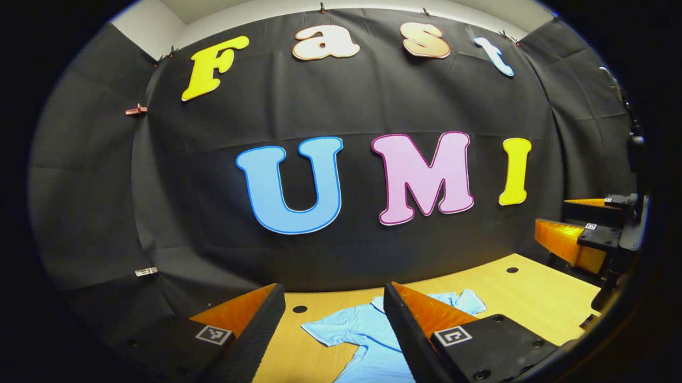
Q1. dist the point at (287, 270) to the point at (258, 86)? Give it in cm. Leave out the unit.
A1. 71.4

Q2. Measure how far the point at (215, 86) and the point at (278, 213) are from each other. Give it in cm. Leave out the unit.
A2. 56.3

Q3. What's the distance between the point at (230, 190) and the point at (198, 216)? Give it in cm. Leave out the unit.
A3. 17.7

Q4. Where along the depth axis is the point at (230, 190), counting from the camera? Give it in cm. Leave out the unit.
A4. 60.3

Q5. Would the point at (198, 216) be more than 80 cm from the camera in this shot?
A5. No.

Q6. Let me know the depth of the point at (161, 147). Give it in cm. Leave out the unit.
A6. 55.0

Q7. quick q: the point at (287, 270) under 200 cm from the cam?
A7. Yes.

